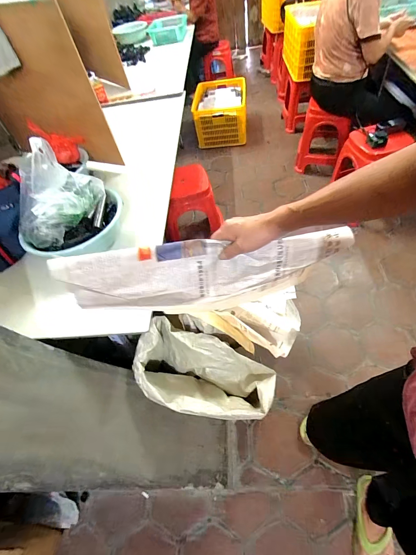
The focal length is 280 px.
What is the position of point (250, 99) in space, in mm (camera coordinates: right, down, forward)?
(375, -1541, 2382)

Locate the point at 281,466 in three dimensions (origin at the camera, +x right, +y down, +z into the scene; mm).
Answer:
(268, 681, 1026)

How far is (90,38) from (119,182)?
3.252ft

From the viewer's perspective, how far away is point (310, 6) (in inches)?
78.88

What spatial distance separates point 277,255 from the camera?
1.676 ft

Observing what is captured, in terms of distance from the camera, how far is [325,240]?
20.16 inches

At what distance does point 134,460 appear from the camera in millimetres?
711

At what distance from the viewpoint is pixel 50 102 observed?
1.019m

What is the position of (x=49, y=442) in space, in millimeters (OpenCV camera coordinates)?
(-334, 348, 614)

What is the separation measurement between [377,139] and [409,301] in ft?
2.563

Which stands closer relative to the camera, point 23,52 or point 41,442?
point 41,442

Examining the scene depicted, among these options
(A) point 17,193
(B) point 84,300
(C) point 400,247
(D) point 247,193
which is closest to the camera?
(B) point 84,300

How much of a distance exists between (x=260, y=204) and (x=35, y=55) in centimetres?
154.6

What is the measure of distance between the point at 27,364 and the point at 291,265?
1.995 ft

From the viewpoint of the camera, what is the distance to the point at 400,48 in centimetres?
128.0

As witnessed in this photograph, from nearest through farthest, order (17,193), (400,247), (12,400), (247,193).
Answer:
(12,400)
(17,193)
(400,247)
(247,193)

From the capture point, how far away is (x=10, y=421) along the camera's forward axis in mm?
570

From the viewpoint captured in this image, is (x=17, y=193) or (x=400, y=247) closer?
(x=17, y=193)

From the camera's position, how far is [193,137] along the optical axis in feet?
7.356

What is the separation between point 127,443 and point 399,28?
204.6cm

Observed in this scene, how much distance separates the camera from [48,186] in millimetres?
686

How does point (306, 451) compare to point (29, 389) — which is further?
point (306, 451)

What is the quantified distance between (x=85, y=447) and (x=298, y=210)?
2.250 ft
